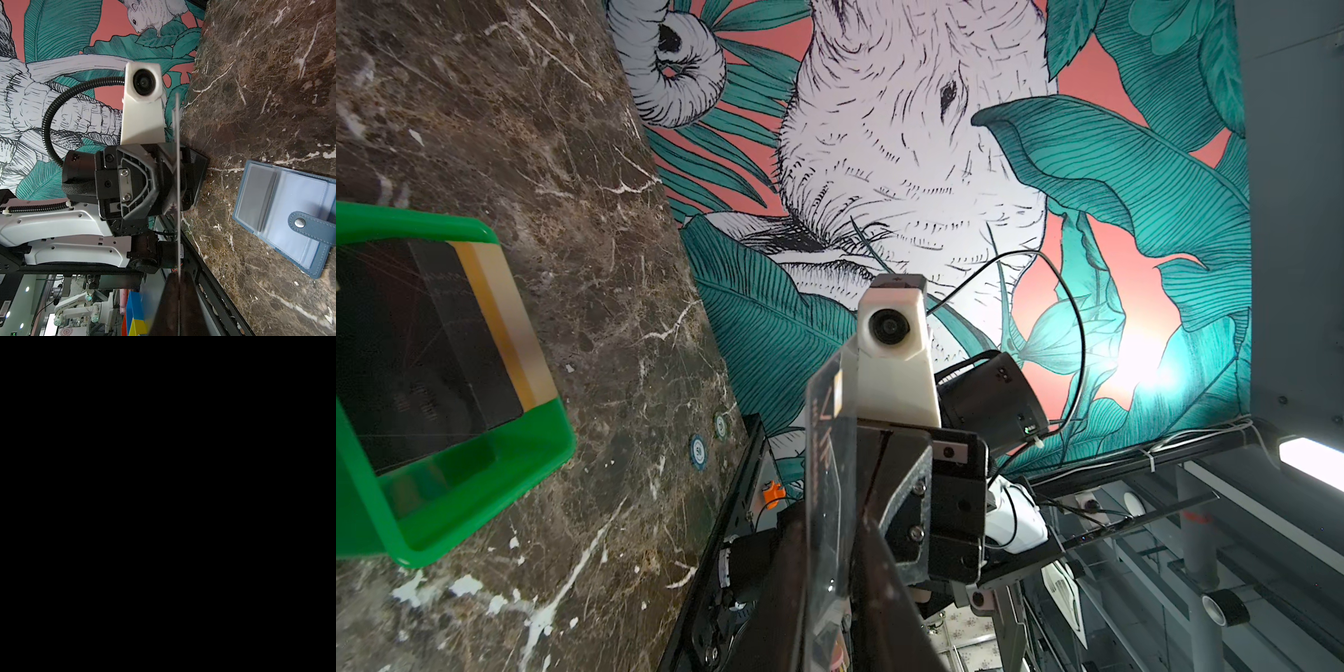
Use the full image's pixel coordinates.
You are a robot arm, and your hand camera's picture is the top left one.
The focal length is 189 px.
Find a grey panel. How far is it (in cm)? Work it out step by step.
Pixel: (255, 198)
Opposite edges: (246, 225), (263, 165)
Size in pixels = sqrt((263 - 246)^2 + (225 - 165)^2) = 62 px
Real size: about 9.4 cm
Distance = focal length * real size / size in pixels = 189 * 9.4 / 62 = 28.7 cm
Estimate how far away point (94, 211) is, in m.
0.297
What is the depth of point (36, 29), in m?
0.565
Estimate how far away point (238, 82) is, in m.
0.412
